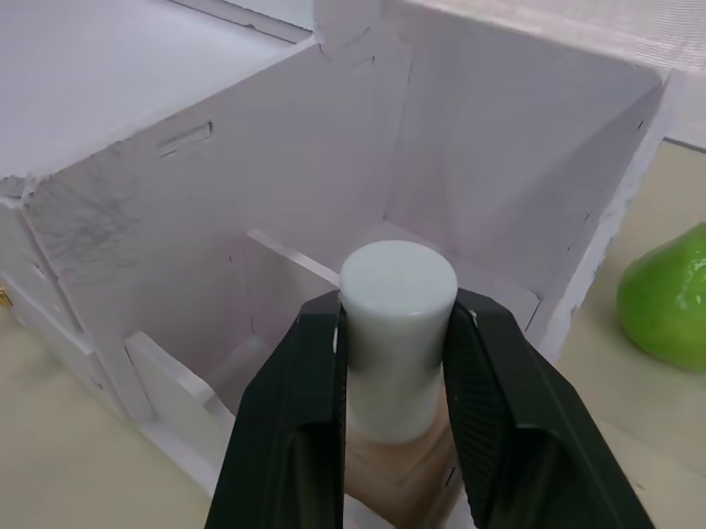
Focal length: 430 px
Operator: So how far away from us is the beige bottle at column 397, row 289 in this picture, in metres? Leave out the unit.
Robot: 0.084
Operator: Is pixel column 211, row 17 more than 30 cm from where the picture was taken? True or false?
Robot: false
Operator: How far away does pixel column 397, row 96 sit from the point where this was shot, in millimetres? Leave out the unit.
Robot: 213
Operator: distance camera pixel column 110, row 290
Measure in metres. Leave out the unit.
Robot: 0.122
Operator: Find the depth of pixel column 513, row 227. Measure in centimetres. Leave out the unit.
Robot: 22.1
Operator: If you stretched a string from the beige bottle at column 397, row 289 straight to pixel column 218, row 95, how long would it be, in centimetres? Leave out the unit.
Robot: 8.5
